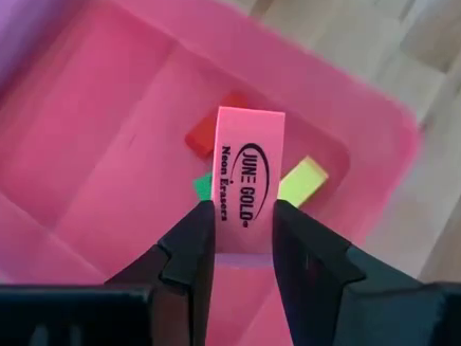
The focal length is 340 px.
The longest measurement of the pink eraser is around 1.7 inches.
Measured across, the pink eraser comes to 0.8 inches.
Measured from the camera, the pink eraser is 4.1 inches away.
